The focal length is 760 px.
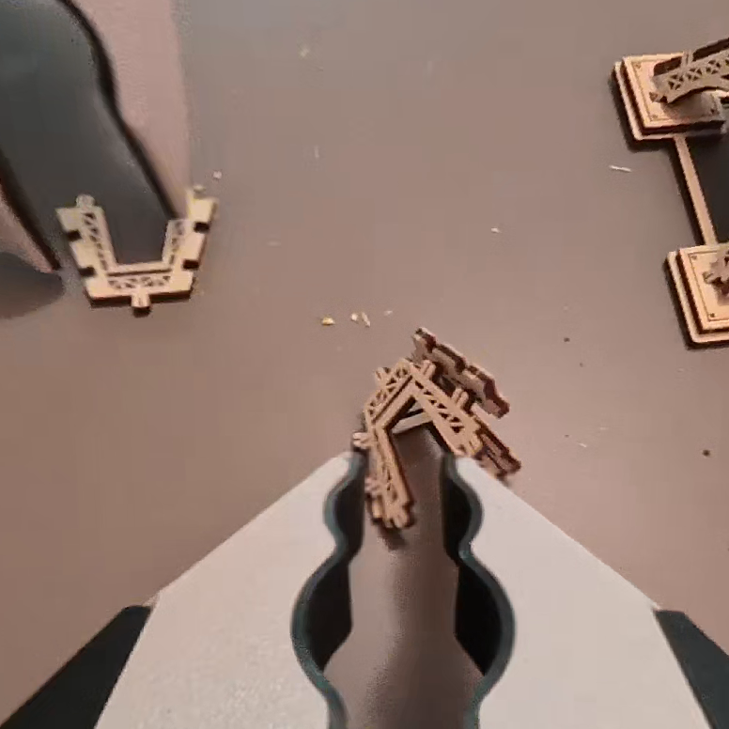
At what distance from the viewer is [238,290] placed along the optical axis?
0.19m

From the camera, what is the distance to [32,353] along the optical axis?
17.7 centimetres

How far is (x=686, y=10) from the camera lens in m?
0.23

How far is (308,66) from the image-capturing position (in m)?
0.22

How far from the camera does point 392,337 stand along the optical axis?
0.594 feet
